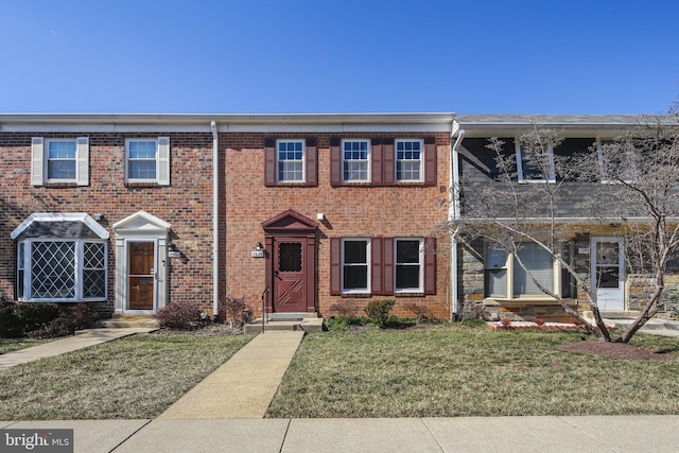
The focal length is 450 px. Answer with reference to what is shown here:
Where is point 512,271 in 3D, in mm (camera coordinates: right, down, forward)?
(4369, 1122, 11328)

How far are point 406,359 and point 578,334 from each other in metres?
4.53

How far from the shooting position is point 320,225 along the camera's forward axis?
1203cm

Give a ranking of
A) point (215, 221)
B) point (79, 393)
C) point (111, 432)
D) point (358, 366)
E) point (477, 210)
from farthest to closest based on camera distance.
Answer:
point (215, 221) → point (477, 210) → point (358, 366) → point (79, 393) → point (111, 432)

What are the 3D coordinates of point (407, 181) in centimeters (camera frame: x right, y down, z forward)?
(184, -120, 1210)

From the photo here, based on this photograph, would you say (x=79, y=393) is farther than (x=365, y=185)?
No

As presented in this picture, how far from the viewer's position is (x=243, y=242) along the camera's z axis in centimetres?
1203

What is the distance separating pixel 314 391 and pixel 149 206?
840 cm

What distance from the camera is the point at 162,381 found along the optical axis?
6.23 meters

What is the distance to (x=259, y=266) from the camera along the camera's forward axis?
1200 cm

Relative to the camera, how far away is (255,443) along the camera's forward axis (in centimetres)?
410

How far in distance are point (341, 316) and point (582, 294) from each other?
617 cm

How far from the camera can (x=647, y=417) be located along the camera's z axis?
15.4ft

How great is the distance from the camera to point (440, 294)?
12.0 m

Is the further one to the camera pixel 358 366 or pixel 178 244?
pixel 178 244

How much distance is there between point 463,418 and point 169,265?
938 centimetres

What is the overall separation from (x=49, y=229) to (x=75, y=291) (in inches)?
69.0

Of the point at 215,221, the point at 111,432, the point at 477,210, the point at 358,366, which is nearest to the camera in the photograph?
the point at 111,432

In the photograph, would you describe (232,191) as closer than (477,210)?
No

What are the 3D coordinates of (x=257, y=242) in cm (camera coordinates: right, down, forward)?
(-220, 43, 1202)

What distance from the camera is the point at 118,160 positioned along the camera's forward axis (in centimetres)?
1201

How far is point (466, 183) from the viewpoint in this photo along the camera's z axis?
11078 millimetres

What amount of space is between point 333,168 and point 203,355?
19.8 ft
